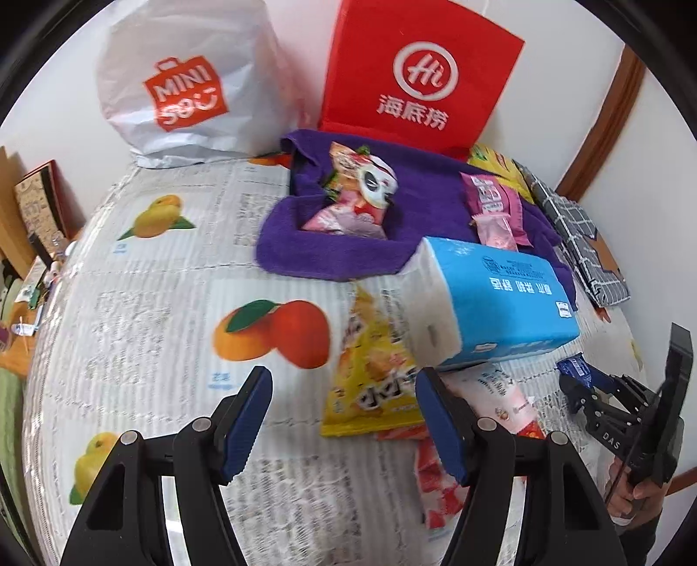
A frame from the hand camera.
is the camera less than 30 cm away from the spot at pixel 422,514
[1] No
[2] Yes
[2]
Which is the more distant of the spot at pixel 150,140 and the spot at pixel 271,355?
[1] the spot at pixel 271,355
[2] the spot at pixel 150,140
[2]
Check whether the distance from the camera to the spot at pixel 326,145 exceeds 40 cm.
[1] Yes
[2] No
[2]
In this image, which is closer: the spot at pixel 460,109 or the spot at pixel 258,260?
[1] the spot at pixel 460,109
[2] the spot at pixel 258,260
[2]
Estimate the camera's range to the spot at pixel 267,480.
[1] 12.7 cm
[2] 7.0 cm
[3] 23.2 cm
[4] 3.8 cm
[1]
